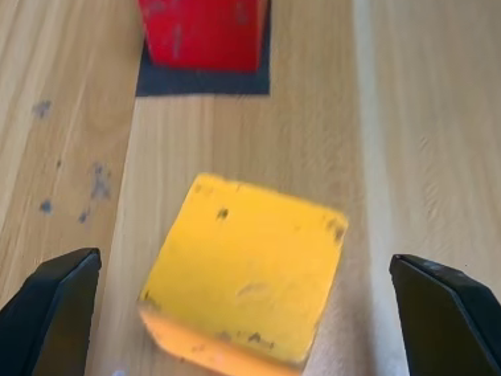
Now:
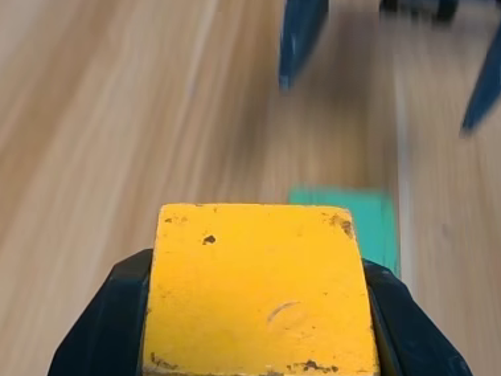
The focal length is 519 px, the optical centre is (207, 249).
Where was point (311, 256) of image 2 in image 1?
moved
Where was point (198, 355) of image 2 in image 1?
moved
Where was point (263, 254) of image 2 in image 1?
moved
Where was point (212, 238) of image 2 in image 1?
moved
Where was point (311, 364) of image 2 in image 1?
moved
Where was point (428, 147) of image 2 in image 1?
out of view
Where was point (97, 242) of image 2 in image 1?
out of view
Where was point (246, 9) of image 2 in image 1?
out of view
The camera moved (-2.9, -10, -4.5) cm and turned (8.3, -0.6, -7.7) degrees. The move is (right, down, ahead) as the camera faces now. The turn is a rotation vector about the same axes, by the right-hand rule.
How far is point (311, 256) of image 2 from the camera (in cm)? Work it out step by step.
Same point in image 1: it moved, so can't triangulate
Depth by eye ≈ 10.2 cm
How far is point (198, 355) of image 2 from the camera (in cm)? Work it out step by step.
Same point in image 1: it moved, so can't triangulate
Depth by eye ≈ 8.9 cm
